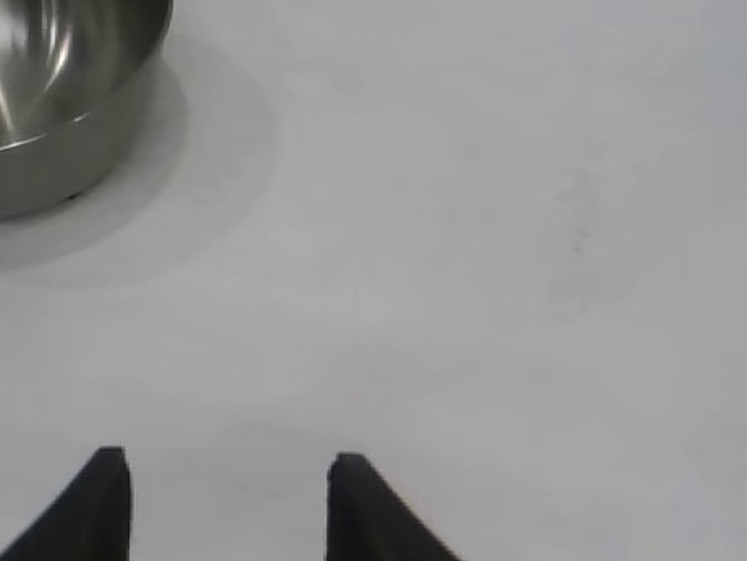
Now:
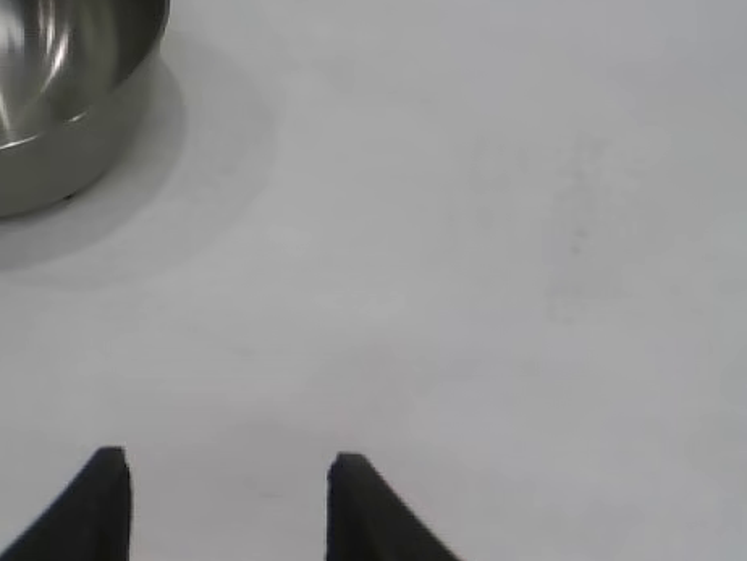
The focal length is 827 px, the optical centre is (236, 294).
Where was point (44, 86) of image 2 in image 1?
[47, 86]
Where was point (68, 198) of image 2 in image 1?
[70, 198]
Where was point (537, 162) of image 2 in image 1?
[538, 165]
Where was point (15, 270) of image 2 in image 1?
[16, 270]
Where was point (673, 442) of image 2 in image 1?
[672, 445]
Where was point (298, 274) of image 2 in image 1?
[299, 275]
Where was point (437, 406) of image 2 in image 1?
[436, 408]
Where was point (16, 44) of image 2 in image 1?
[20, 45]
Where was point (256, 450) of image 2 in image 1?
[256, 451]
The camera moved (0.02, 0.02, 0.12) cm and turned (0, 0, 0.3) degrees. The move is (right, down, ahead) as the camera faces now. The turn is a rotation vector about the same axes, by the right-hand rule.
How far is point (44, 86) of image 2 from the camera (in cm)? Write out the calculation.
Match in image 1: (47, 86)
Lens distortion: small
Without the rotation = (47, 86) rotated by (0, 0, -0.3) degrees = (46, 87)
Shift in x = 46 - 44 = 2 px, too small to triangulate
Depth ≈ 48.7 cm
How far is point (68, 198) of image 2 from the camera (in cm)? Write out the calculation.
Match in image 1: (70, 198)
Lens distortion: small
Without the rotation = (70, 198) rotated by (0, 0, -0.3) degrees = (69, 199)
Shift in x = 69 - 68 = 1 px, too small to triangulate
Depth ≈ 44.3 cm
